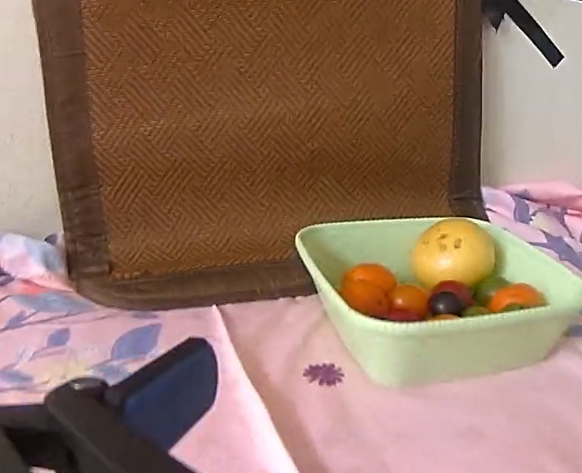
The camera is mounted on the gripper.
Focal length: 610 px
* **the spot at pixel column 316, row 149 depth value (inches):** 20.6
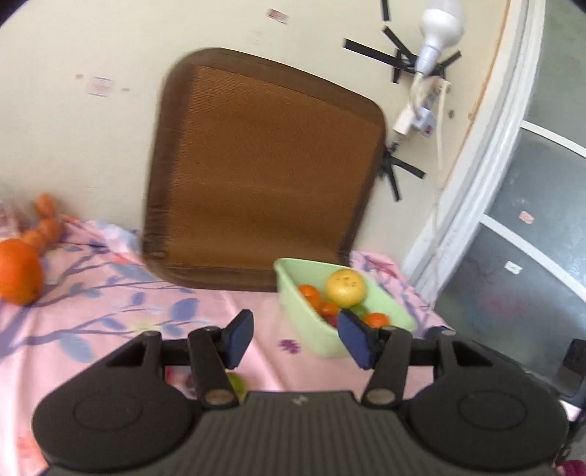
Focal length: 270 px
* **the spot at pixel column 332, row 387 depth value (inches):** 10.4
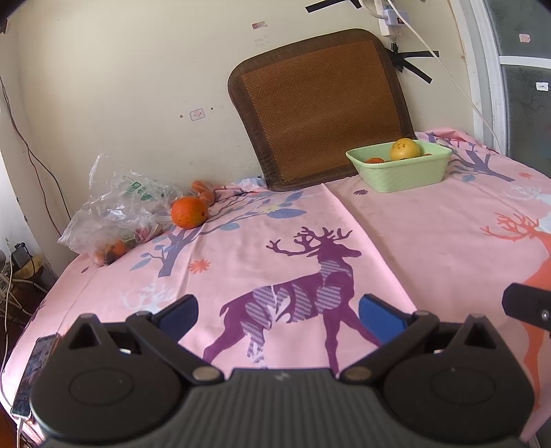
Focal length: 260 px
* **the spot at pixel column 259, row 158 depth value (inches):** 23.1
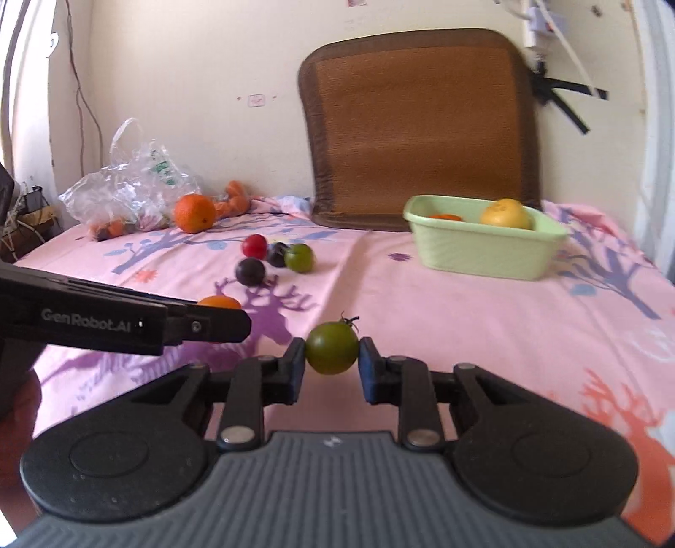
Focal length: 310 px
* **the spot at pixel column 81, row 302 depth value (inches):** 3.1
